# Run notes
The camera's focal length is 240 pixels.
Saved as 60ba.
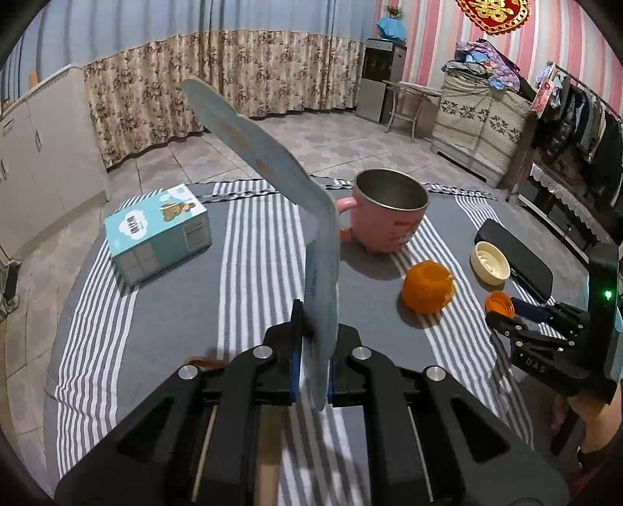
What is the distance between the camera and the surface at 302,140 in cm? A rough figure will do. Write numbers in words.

One hundred seventy-five centimetres.

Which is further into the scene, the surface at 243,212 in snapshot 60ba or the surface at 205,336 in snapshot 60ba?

The surface at 243,212 in snapshot 60ba.

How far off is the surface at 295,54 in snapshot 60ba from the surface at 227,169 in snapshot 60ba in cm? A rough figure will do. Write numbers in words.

One hundred fifty-three centimetres.

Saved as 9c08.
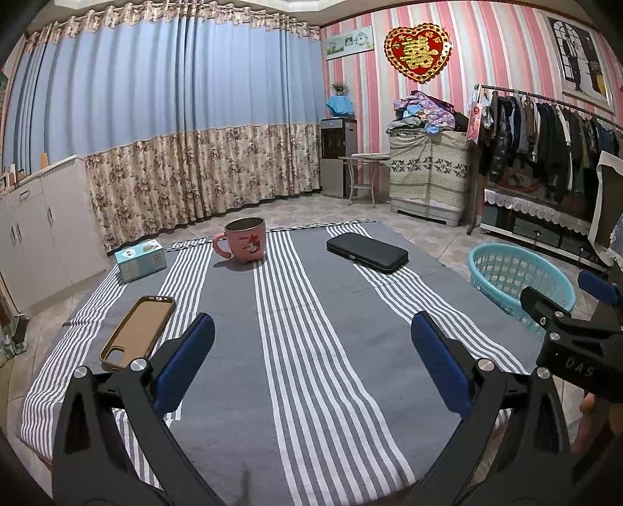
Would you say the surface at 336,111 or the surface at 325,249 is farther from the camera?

The surface at 336,111.

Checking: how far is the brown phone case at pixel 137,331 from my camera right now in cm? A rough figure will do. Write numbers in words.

Twenty-five centimetres.

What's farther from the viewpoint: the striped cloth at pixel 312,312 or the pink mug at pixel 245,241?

The pink mug.

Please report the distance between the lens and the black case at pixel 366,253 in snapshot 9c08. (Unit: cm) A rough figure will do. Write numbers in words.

Forty-three centimetres.

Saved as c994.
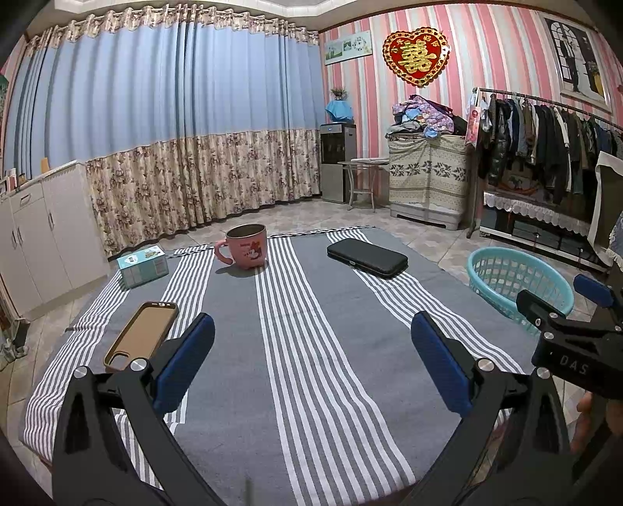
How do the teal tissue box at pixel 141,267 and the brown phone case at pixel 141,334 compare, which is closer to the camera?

The brown phone case.

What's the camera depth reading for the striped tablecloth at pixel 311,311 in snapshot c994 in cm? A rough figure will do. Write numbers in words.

Thirty-two centimetres.

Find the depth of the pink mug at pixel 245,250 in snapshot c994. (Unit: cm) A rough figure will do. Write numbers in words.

Forty-three centimetres.

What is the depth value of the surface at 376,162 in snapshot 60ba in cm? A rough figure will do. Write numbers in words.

One hundred fifty-six centimetres.

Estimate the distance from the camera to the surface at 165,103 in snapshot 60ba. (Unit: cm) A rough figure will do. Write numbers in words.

One hundred forty-two centimetres.

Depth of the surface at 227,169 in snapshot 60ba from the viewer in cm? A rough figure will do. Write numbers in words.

One hundred thirty-six centimetres.

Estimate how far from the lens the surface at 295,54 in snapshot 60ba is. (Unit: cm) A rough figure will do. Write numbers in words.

One hundred eighty centimetres.

